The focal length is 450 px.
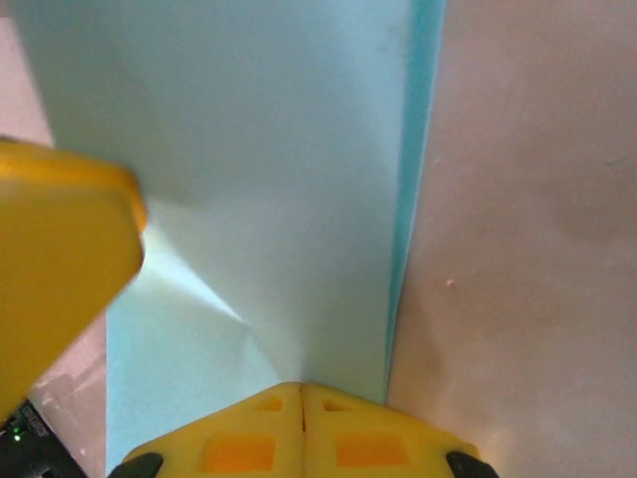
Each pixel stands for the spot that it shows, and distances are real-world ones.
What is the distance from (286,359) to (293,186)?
37 mm

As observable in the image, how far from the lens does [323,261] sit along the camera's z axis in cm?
7.4

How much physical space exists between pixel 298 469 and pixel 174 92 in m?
0.068

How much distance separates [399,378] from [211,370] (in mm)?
56

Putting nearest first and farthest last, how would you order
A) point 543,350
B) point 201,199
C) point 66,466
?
point 543,350 → point 201,199 → point 66,466

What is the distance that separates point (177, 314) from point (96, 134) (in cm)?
5.1

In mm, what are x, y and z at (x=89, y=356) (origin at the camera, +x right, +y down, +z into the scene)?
(-100, 51, 190)

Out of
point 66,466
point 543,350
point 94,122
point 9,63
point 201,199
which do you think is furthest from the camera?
point 66,466

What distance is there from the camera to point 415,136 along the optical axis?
57mm

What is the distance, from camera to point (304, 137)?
0.221 feet

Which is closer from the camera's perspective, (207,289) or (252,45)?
(252,45)

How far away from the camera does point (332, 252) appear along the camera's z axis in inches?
2.85

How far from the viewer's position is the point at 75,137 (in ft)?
0.403

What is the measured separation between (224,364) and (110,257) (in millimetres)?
44

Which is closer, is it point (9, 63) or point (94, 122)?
point (94, 122)

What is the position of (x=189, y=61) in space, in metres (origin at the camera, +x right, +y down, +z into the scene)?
(-0.023, -0.031, 0.078)

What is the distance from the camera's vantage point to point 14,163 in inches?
3.32

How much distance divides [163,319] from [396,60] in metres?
0.094

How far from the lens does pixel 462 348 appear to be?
0.063m

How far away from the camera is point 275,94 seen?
0.068 meters

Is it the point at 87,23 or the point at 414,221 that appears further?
the point at 87,23

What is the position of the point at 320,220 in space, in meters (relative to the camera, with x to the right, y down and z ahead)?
(0.000, -0.003, 0.071)

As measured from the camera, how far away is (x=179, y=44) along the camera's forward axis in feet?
0.256
